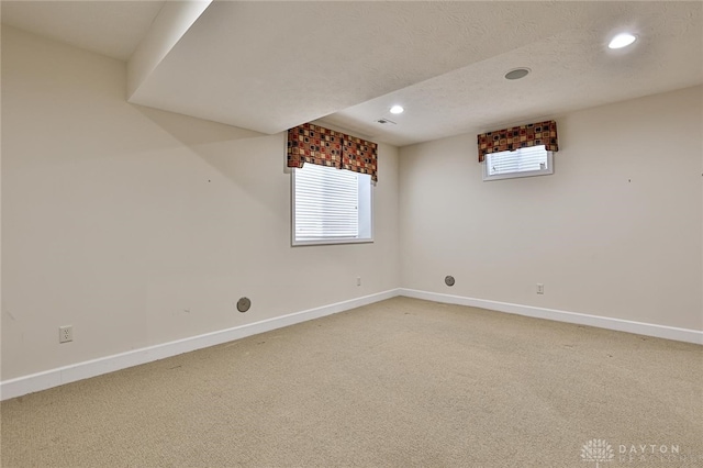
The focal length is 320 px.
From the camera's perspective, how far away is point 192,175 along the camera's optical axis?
2.93m

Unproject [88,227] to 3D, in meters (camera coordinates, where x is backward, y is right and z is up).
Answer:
(-2.38, -1.95, 0.04)

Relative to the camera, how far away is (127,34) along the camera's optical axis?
2209 millimetres

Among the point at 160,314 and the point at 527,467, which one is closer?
the point at 527,467

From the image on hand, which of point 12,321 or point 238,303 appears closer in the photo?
point 12,321

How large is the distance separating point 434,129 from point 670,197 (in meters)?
2.53

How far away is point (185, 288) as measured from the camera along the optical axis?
2.89 metres

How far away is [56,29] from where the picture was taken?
213 cm

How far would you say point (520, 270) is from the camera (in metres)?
4.09

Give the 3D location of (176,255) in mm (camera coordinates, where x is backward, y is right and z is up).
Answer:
(-2832, -1542, -189)

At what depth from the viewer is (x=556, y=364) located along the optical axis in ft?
8.46

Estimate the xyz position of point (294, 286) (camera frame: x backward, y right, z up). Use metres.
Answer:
(-3.75, -0.66, -0.61)

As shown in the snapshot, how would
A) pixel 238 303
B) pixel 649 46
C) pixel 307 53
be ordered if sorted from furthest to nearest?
1. pixel 238 303
2. pixel 649 46
3. pixel 307 53

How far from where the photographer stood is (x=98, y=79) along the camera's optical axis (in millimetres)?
2422

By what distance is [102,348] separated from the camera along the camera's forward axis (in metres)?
2.45

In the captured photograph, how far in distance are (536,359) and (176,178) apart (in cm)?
343

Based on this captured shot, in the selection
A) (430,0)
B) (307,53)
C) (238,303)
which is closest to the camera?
(430,0)

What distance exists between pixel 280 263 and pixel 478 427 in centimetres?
249

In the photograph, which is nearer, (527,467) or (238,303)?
(527,467)

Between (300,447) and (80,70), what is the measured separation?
294 cm

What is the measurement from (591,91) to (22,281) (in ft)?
16.1

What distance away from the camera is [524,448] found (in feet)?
5.23

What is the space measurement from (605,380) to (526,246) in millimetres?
1997
